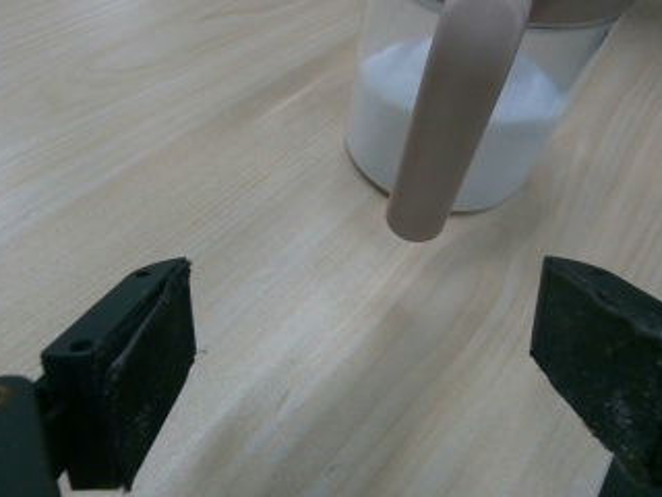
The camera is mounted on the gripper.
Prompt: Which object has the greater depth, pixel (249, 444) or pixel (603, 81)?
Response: Pixel (603, 81)

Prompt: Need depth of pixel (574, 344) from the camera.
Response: 8 centimeters

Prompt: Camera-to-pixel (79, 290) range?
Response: 14 centimeters

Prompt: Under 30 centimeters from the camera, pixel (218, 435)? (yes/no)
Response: Yes

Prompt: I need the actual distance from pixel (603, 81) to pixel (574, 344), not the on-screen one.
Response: 23 centimeters

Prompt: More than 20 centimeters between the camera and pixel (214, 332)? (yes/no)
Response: No

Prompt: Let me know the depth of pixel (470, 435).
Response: 13 centimeters

